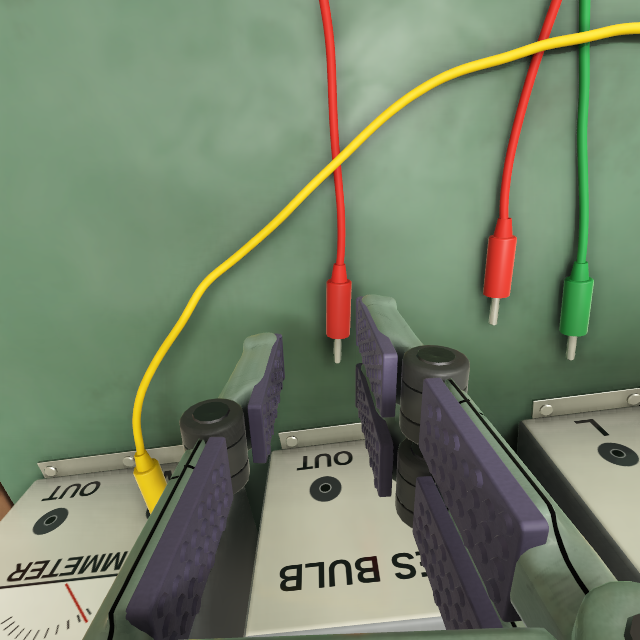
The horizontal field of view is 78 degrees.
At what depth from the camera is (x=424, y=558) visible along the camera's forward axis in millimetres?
88

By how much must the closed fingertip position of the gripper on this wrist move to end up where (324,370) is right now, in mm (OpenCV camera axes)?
(2, 8, 84)

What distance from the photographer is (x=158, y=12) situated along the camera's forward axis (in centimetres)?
15.1

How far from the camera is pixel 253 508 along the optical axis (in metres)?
0.252

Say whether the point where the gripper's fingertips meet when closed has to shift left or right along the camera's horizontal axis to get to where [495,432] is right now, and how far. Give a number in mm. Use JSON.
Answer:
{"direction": "right", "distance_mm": 32}

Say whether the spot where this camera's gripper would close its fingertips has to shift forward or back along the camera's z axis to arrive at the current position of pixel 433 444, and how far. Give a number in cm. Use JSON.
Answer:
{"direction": "back", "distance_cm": 5.2}

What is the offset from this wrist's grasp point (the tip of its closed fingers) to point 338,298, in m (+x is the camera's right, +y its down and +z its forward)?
(0.009, -0.029, 0.056)

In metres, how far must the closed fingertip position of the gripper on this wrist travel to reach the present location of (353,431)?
0.109

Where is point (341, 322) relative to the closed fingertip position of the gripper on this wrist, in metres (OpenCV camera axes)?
(0.010, -0.018, 0.061)

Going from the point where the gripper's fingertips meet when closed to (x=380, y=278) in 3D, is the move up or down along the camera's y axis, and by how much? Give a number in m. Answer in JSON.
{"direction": "up", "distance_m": 0.039}

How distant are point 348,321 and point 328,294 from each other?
17 mm

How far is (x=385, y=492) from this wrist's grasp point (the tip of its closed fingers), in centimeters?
4.0

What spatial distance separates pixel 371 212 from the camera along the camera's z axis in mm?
181

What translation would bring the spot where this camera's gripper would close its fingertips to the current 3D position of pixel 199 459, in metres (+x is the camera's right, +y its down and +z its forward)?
(-0.025, 0.009, -0.049)

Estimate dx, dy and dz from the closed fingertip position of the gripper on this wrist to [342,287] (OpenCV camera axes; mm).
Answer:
(10, -34, 54)

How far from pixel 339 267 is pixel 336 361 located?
0.164ft

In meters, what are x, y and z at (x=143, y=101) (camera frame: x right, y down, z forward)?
(-0.073, -0.090, 0.163)

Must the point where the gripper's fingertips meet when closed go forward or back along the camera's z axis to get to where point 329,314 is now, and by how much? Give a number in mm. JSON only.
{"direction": "forward", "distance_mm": 61}

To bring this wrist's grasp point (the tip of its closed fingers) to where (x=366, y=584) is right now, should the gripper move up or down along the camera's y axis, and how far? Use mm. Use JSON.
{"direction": "down", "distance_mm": 84}
